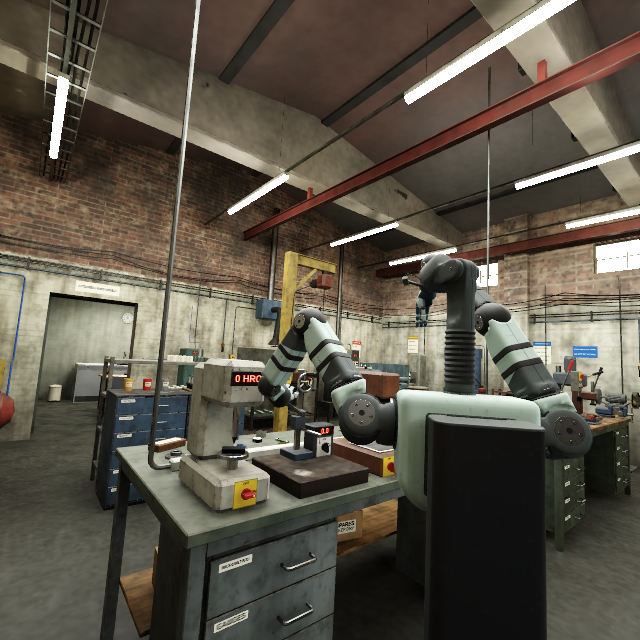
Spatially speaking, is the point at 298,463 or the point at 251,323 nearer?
the point at 298,463

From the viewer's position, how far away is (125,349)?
9626 millimetres

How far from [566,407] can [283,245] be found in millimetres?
7530

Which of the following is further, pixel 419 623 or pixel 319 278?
pixel 319 278

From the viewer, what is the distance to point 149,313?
241.56 inches

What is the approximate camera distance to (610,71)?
2.722 metres

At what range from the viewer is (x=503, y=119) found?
3315 mm

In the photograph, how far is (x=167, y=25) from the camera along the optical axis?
3786mm

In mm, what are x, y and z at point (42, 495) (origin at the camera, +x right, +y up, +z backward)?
(-2517, -1592, -3247)

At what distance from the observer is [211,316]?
6828 mm

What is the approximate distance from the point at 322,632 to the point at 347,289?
8092 mm

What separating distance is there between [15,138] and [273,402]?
21.302ft

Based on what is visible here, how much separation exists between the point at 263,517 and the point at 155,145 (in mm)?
6794

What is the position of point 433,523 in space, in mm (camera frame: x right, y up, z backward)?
(190, -341, -601)

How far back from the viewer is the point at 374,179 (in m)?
4.549

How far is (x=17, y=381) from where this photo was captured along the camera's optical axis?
5.011 m

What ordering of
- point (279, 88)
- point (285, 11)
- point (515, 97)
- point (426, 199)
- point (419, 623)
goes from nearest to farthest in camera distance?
point (419, 623)
point (515, 97)
point (285, 11)
point (279, 88)
point (426, 199)

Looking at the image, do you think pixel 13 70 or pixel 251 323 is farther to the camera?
pixel 251 323

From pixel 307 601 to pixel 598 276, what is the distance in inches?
281.63

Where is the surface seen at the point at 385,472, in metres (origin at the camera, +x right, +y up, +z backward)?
(0.289, -0.672, -1.578)

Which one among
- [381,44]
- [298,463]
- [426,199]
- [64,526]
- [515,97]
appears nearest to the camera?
[298,463]

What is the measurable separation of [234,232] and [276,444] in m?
5.912

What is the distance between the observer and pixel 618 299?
5.837 metres
